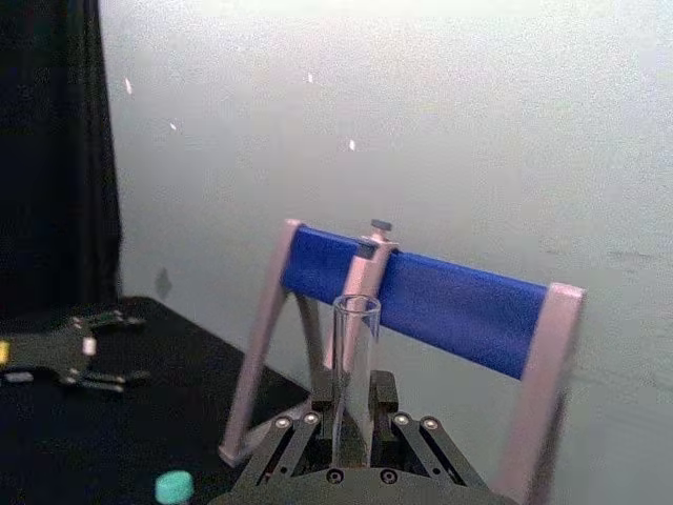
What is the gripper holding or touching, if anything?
A clear glass tube
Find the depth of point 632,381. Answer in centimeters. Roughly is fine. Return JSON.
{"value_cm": 35}
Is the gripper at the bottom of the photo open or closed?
It is partly closed, with its fingers gripping something between them.
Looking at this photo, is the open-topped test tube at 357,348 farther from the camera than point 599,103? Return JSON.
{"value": false}
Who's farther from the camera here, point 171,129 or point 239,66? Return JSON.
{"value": "point 171,129"}
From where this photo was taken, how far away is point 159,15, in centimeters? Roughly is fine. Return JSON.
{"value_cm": 74}
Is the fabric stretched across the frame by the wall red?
No, the fabric stretched across the frame is blue.
